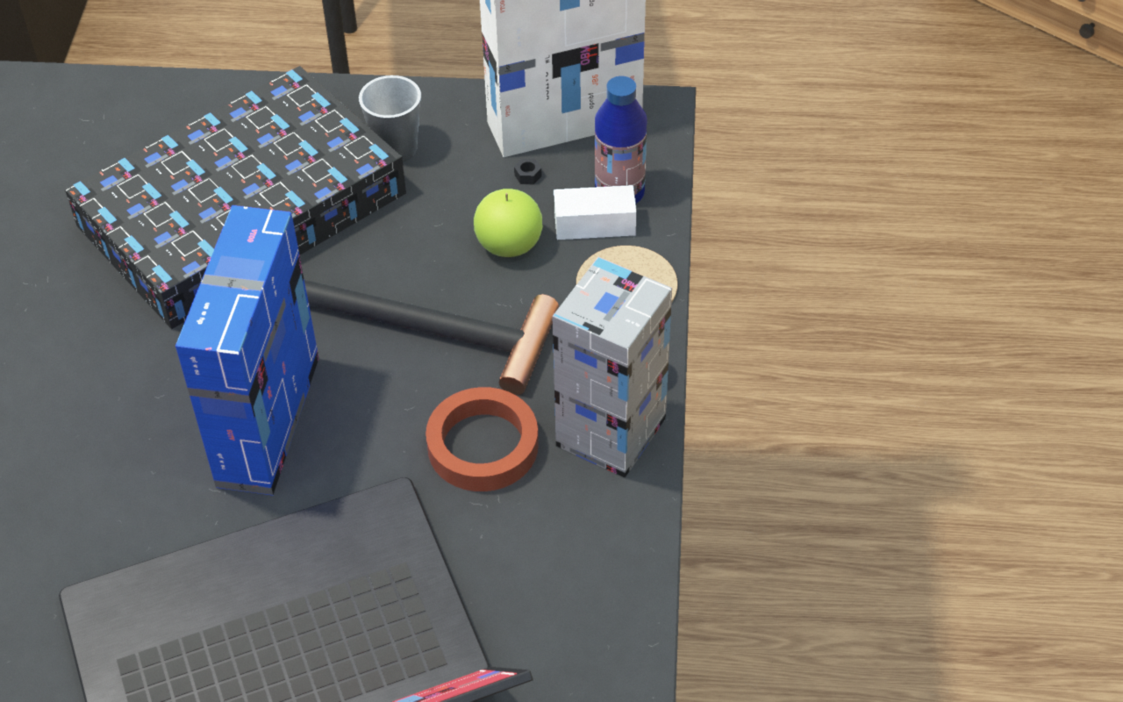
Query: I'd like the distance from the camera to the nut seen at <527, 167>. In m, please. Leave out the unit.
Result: 1.90
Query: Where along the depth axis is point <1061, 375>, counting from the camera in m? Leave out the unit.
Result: 2.76
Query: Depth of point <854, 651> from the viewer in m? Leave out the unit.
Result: 2.45
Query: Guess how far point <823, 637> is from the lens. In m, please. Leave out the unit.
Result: 2.47
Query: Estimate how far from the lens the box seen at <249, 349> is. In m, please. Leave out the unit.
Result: 1.51
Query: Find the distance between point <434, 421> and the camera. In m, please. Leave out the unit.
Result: 1.66
